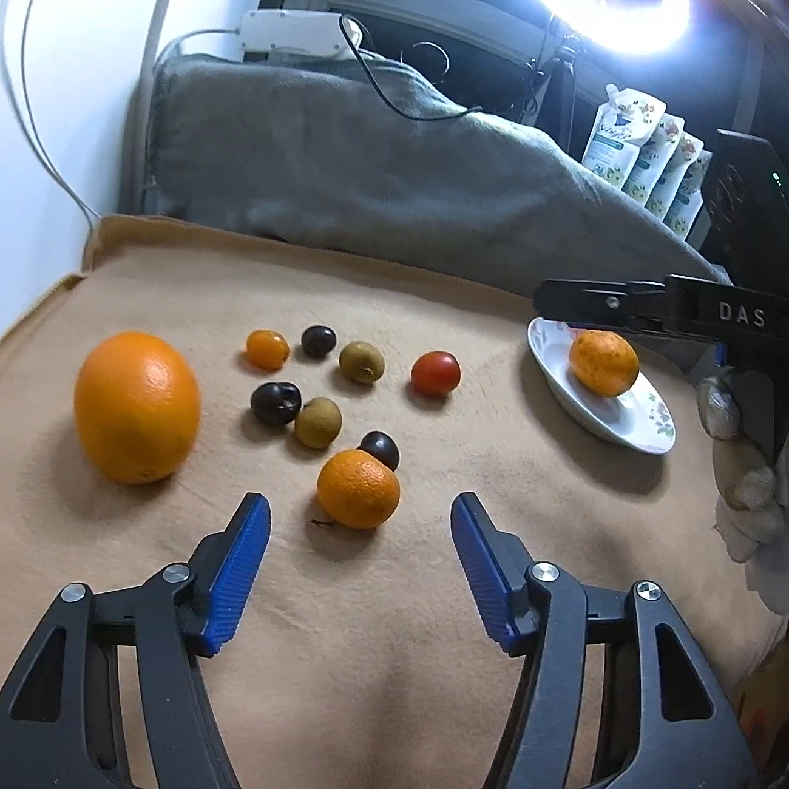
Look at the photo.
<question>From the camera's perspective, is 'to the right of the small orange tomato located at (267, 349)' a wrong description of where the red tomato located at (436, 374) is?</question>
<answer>no</answer>
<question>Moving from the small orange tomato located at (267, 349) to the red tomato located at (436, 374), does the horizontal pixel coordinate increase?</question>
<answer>yes</answer>
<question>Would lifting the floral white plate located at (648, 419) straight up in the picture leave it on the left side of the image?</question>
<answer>no</answer>
